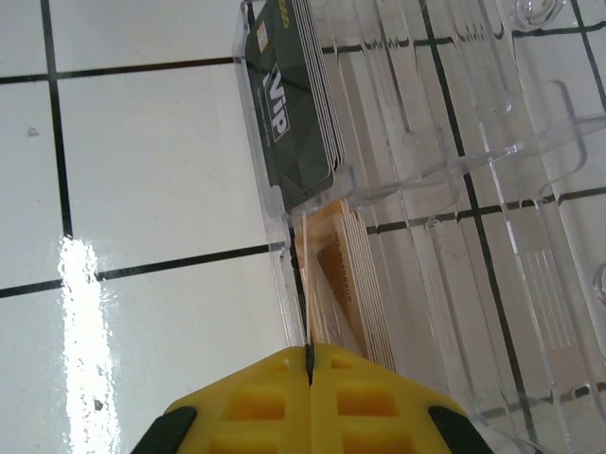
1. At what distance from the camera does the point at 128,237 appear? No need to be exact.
approx. 171 mm
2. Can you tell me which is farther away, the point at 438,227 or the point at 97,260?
the point at 438,227
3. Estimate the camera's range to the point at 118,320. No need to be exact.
approx. 165 mm
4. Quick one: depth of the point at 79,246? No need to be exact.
approx. 167 mm
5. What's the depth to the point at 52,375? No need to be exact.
approx. 157 mm
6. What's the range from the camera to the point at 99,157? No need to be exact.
approx. 175 mm
